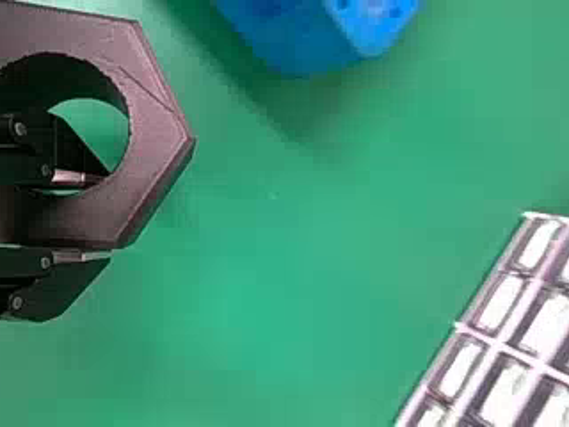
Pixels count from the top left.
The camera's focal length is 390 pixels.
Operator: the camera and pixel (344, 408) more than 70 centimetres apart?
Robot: No.
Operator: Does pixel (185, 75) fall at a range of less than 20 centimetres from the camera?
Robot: No.
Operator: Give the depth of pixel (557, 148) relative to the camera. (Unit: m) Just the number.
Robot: 0.482
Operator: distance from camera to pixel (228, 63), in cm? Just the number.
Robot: 28.4
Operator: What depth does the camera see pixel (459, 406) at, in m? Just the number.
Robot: 0.395
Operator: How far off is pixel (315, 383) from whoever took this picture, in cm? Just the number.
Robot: 37.4
